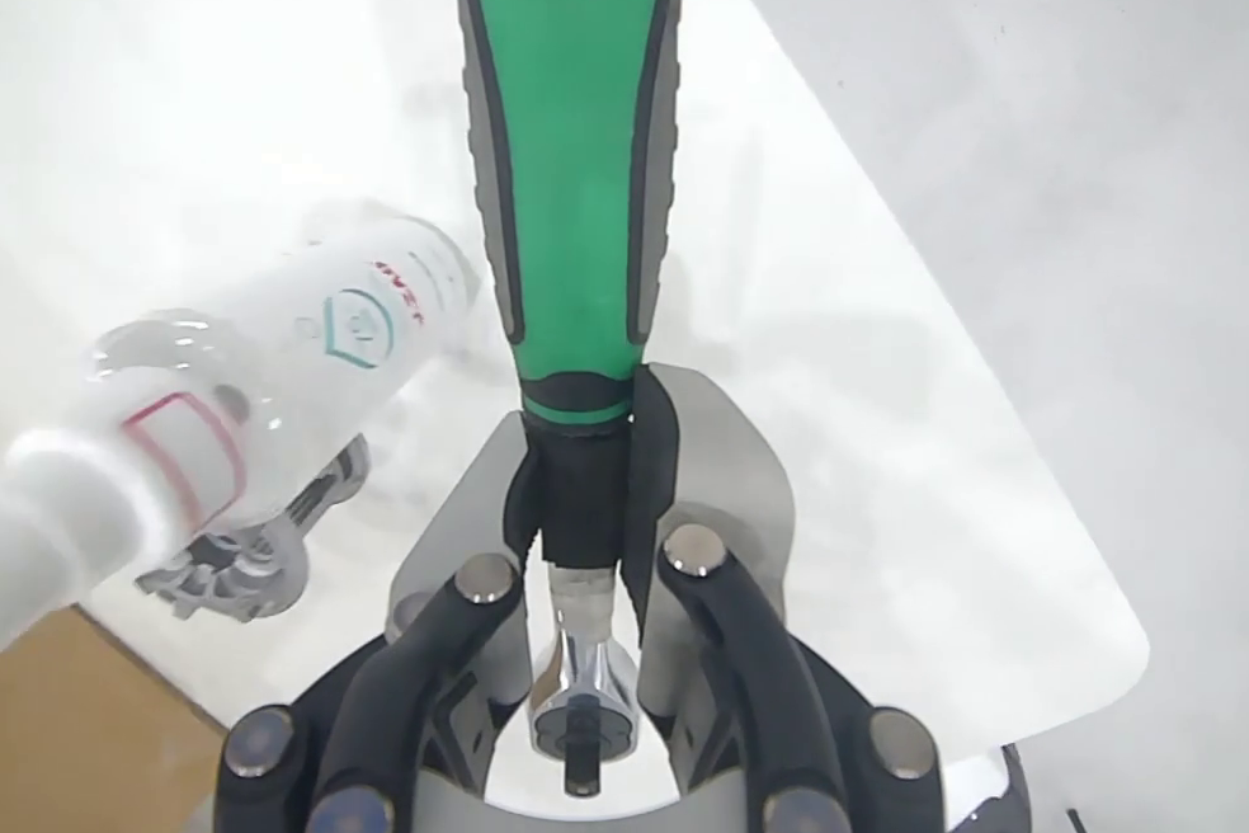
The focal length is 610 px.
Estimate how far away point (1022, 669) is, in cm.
21.8
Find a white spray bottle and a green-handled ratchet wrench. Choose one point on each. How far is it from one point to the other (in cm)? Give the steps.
White spray bottle: pixel (234, 431), depth: about 9.2 cm
Green-handled ratchet wrench: pixel (570, 95), depth: about 7.4 cm
Gap in the image plane: about 6.7 cm
Depth gap = 9.2 - 7.4 = 1.8 cm
Total distance = sqrt(gap in the image plane^2 + depth gap^2) = sqrt(6.7^2 + 1.8^2) = 6.9 cm
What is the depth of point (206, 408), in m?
0.089
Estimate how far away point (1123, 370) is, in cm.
78.1
